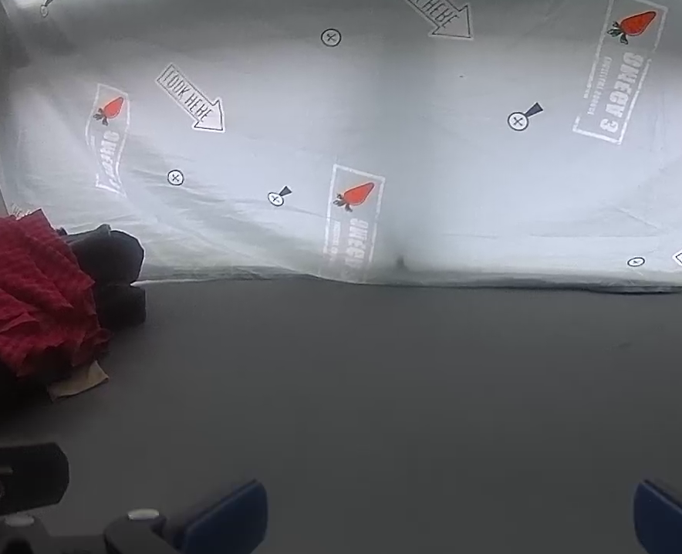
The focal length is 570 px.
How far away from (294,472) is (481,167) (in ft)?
1.716

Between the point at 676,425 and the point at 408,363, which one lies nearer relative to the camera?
the point at 676,425

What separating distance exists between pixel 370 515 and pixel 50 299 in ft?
1.711

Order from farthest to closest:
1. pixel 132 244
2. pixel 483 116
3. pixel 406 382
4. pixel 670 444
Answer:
pixel 132 244
pixel 483 116
pixel 406 382
pixel 670 444

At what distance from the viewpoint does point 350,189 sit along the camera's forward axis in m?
0.902

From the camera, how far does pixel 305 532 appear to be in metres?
0.470

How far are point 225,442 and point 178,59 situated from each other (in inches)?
24.74

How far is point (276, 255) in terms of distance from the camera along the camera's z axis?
39.20 inches

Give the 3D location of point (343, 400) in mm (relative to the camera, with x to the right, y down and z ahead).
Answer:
(1, 143, 659)

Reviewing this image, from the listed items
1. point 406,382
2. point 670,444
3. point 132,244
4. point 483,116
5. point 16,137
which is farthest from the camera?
point 16,137

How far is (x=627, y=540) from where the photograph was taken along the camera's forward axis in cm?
41.2

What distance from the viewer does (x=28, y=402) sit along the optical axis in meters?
0.696

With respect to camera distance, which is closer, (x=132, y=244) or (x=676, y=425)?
(x=676, y=425)

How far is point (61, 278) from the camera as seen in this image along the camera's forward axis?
764 mm

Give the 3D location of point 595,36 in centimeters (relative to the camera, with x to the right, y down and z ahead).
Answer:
(34.0, -35.2, 70.9)

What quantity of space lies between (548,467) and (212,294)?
0.647 m

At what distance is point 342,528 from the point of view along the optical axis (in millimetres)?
471

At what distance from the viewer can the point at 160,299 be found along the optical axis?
0.975 m

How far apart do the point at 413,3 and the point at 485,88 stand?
0.166 meters

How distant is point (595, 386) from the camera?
0.639m

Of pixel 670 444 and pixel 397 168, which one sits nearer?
pixel 670 444

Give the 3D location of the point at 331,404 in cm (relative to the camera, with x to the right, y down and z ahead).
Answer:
(-1.3, 14.6, 65.2)

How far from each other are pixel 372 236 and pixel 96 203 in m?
0.542
